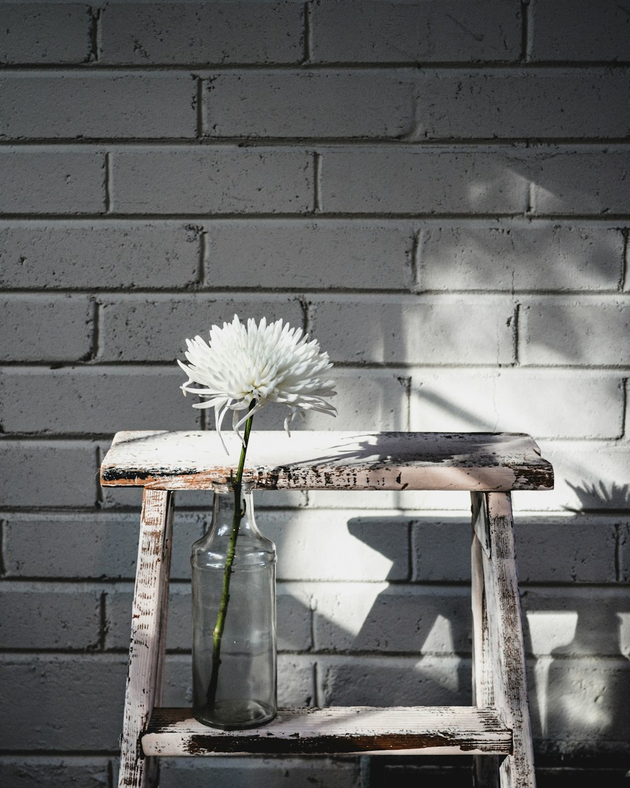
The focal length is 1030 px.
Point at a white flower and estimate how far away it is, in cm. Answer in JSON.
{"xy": [257, 371], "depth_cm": 84.0}
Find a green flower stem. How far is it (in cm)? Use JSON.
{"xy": [229, 565], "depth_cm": 87.7}
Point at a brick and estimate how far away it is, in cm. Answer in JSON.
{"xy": [519, 402], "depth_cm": 115.9}
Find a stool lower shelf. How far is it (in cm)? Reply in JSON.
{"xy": [336, 731], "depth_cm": 88.0}
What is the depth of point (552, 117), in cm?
114.1
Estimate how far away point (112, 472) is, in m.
0.893
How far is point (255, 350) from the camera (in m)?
0.844
